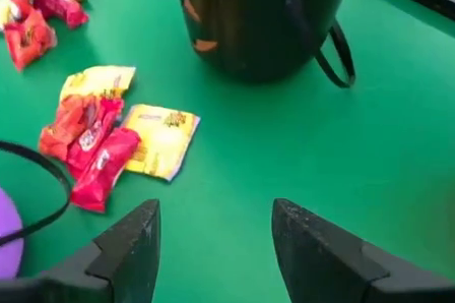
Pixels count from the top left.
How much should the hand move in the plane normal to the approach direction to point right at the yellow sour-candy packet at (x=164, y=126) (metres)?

Shift 0.034 m to the left and 0.032 m down.

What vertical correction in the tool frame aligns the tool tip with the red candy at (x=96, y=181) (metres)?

The gripper's vertical error to the red candy at (x=96, y=181), expressed in its own frame, is 0.068 m down.

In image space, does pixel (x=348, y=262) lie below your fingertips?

Yes.

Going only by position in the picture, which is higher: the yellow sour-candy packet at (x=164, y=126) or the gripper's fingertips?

The yellow sour-candy packet at (x=164, y=126) is higher in the picture.

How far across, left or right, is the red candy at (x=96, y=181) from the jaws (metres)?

Close to 0.092 m to the left.

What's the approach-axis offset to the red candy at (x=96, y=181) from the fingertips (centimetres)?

17.5 cm more.

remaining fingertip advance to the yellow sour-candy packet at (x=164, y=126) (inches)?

About 9.1 in.

